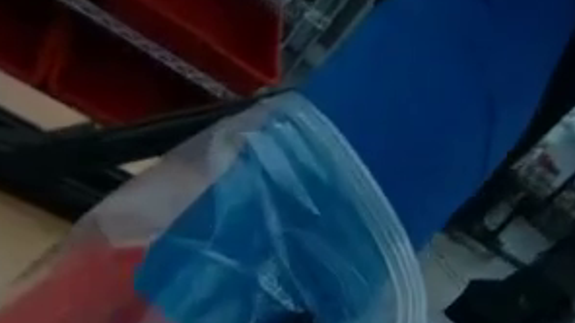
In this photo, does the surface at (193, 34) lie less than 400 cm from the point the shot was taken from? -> yes
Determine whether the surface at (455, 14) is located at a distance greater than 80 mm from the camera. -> yes
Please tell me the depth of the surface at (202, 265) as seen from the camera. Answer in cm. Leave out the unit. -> 11.5
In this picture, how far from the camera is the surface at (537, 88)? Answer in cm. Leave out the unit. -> 13.9
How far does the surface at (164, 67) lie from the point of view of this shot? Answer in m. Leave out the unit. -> 1.896
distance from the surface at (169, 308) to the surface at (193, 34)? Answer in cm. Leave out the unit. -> 174.3
